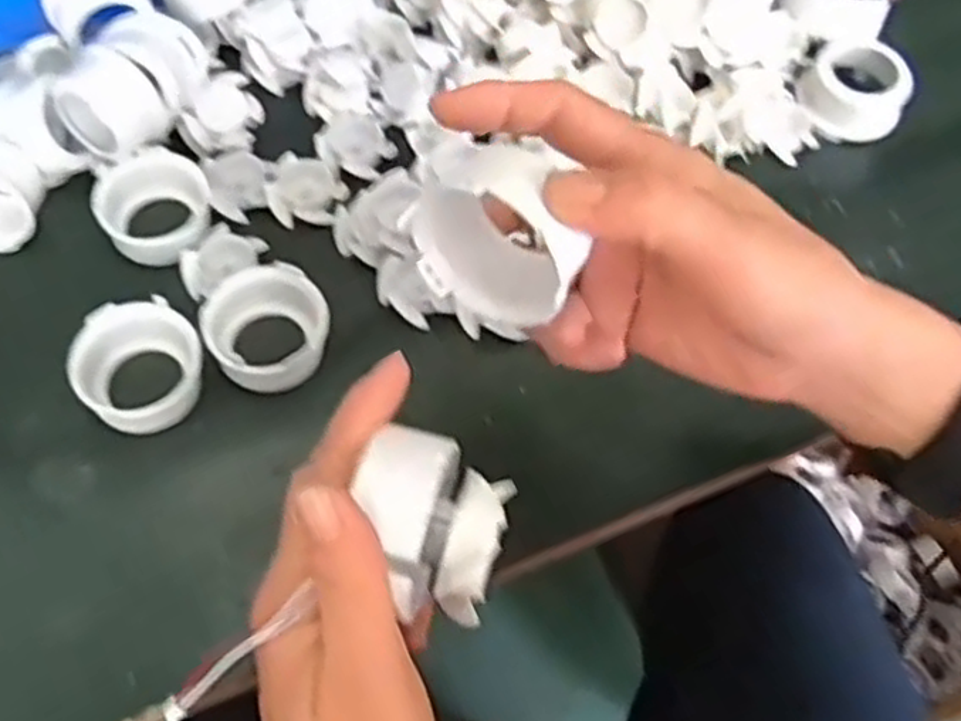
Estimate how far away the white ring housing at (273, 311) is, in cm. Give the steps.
Edge pixels: (267, 263), (267, 395)
Physical size ≈ 6.0 cm
Apparent size = 395 − 263 = 132 px
Focal length ≈ 910 px
Depth = focal length × physical size ÷ apparent size = 910 × 6.0 ÷ 132 = 41.4 cm
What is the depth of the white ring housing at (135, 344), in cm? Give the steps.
Edge pixels: (139, 301), (139, 437)
Physical size ≈ 6.1 cm
Apparent size = 437 − 301 = 136 px
Depth = focal length × physical size ÷ apparent size = 910 × 6.1 ÷ 136 = 40.8 cm
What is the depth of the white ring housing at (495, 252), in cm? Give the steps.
Edge pixels: (515, 141), (515, 340)
Physical size ≈ 6.1 cm
Apparent size = 340 − 141 = 199 px
Depth = focal length × physical size ÷ apparent size = 910 × 6.1 ÷ 199 = 27.9 cm
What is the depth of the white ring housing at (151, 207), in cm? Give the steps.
Edge pixels: (90, 206), (212, 206)
Physical size ≈ 6.1 cm
Apparent size = 212 − 90 = 122 px
Depth = focal length × physical size ÷ apparent size = 910 × 6.1 ÷ 122 = 45.5 cm
